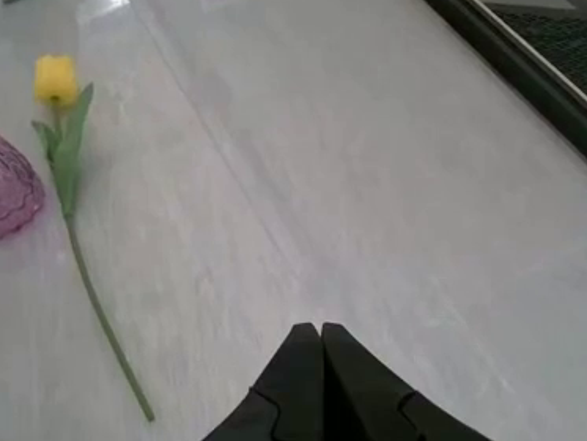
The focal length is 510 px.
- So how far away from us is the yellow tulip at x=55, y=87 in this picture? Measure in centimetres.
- 43 cm
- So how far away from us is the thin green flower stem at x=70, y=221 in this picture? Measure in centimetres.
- 39 cm
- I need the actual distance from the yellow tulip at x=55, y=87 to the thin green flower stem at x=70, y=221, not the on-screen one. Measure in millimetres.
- 128 mm
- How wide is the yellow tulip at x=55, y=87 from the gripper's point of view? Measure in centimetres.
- 3 cm
